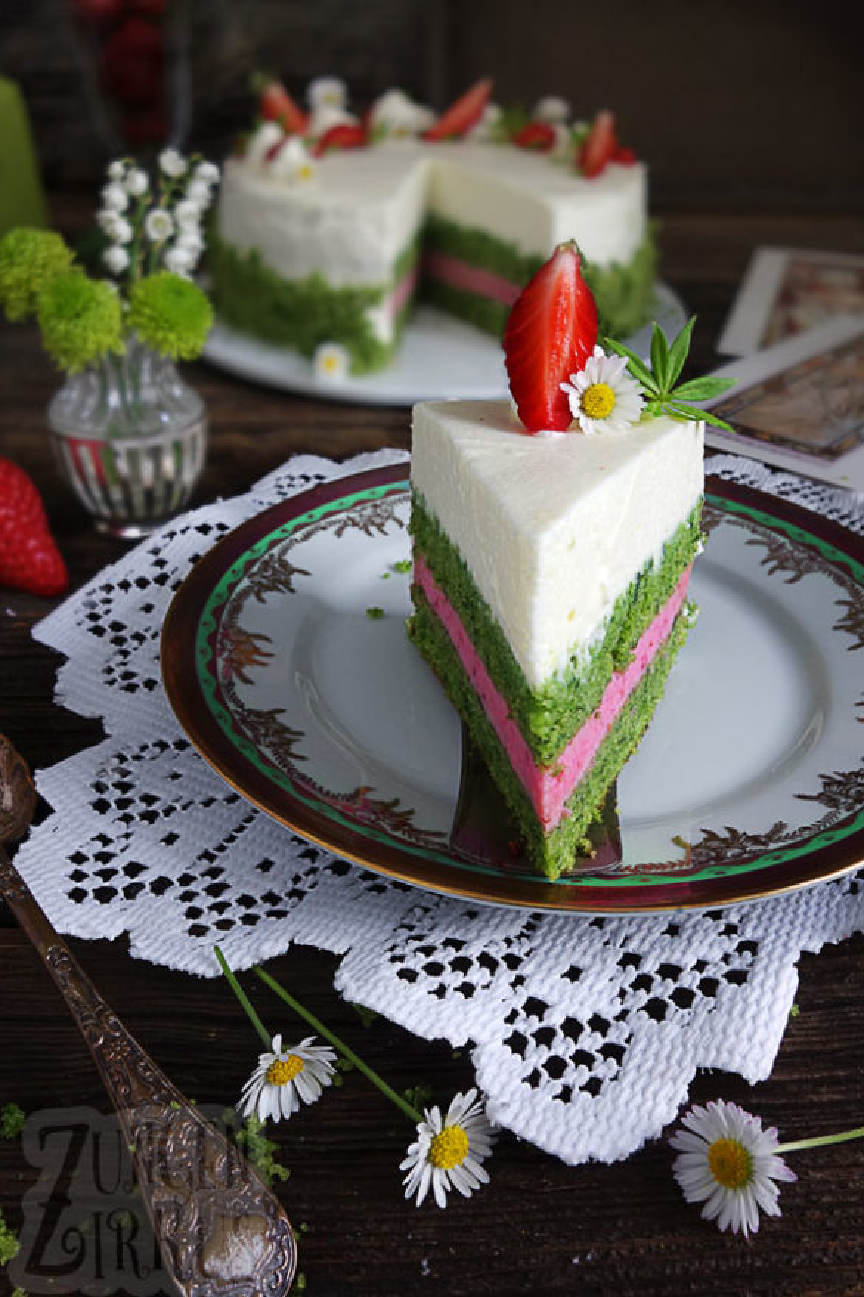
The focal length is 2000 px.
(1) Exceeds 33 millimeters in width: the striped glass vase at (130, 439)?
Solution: Yep.
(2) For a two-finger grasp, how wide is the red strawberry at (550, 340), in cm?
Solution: 2.7 centimeters.
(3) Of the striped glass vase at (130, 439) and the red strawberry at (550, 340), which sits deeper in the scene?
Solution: The striped glass vase.
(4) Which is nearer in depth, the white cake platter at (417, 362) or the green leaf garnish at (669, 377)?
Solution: The green leaf garnish.
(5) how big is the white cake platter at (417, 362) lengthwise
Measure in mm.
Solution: 227 millimeters.
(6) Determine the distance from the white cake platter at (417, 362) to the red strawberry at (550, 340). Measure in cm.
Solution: 38.4 centimeters.
